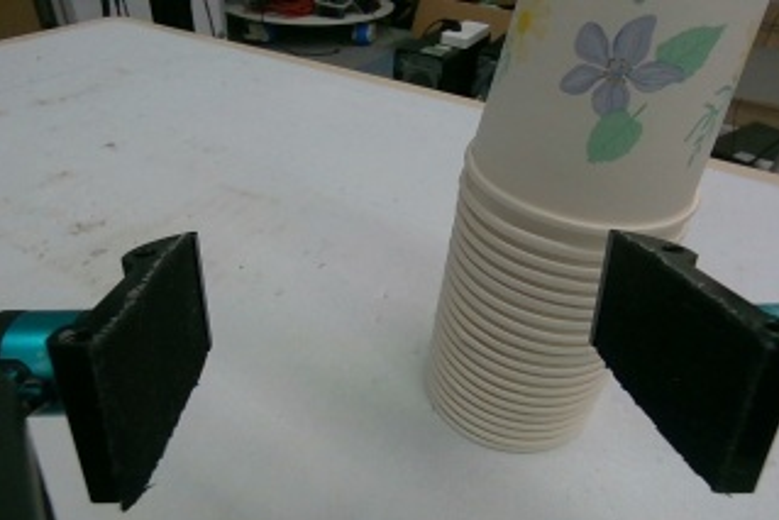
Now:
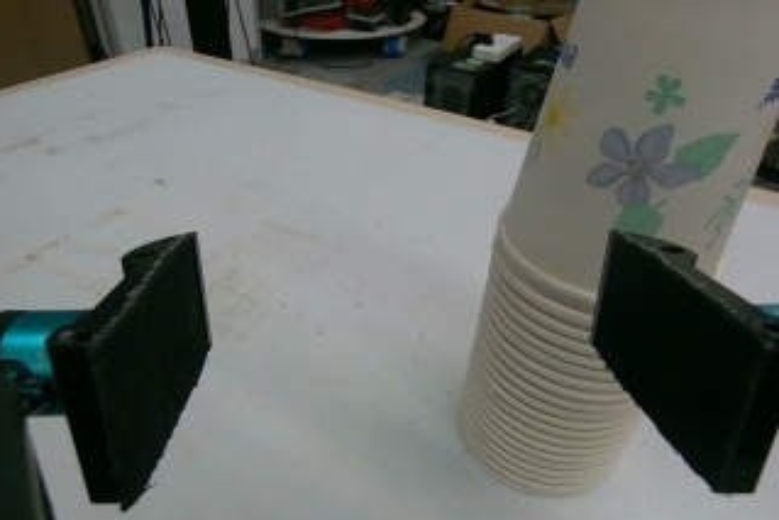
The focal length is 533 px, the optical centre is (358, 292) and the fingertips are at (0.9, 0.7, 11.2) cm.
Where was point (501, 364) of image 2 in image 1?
[471, 309]
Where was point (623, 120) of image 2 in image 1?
[601, 14]
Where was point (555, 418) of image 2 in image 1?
[527, 365]
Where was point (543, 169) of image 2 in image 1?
[514, 81]
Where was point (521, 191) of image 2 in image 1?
[490, 113]
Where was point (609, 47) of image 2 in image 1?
out of view
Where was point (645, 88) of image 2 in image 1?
out of view
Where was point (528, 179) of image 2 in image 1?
[498, 95]
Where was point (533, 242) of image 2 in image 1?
[505, 167]
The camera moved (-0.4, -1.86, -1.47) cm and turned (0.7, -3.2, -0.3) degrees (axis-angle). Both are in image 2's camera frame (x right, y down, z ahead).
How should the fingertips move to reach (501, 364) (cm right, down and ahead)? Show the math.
Match in image 1: (471, 309)
Lens distortion: small
With the camera's turn undone = (471, 309) rotated by (-0.7, 3.2, 0.3) degrees = (502, 316)
Shift in y = 316 - 364 = -48 px
Pixels from centre = 316 - 292 = 24 px
Depth = (focal length * move down - pixels from centre * move ahead) / shift = (533 * (-1.86) - 24 * (-1.47)) / (-48) = (-991.38 - (-35.28)) / (-48) = -956.1 / (-48) = 19.9 cm
Right of the camera = (x - centre x) * depth / focal length = (501 - 358) * 19.9 / 533 = 5.3 cm
Down from the camera = (y - centre y) * depth / focal length = (364 - 292) * 19.9 / 533 = 2.7 cm
Offset = (right, down, depth) - fingertips = (5.3, 2.7, 19.9) - (0.9, 0.7, 11.2) = (4.4, 2.0, 8.7) cm
Between the fingers? no
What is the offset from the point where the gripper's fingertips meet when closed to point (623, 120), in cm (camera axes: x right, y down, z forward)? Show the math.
Match in image 1: (601, 14)
Lens distortion: small
With the camera's turn undone = (601, 14) rotated by (-0.7, 3.2, 0.3) degrees = (638, 16)
Shift in y = 16 - 120 = -104 px
Pixels from centre = 16 - 292 = -276 px
Depth = (focal length * move down - pixels from centre * move ahead) / shift = (533 * (-1.86) - (-276) * (-1.47)) / (-104) = (-991.38 - 405.72) / (-104) = -1397.1 / (-104) = 13.4 cm
Right of the camera = (x - centre x) * depth / focal length = (623 - 358) * 13.4 / 533 = 6.7 cm
Down from the camera = (y - centre y) * depth / focal length = (120 - 292) * 13.4 / 533 = -4.3 cm
Offset = (right, down, depth) - fingertips = (6.7, -4.3, 13.4) - (0.9, 0.7, 11.2) = (5.8, -5.0, 2.2) cm
Between the fingers? no
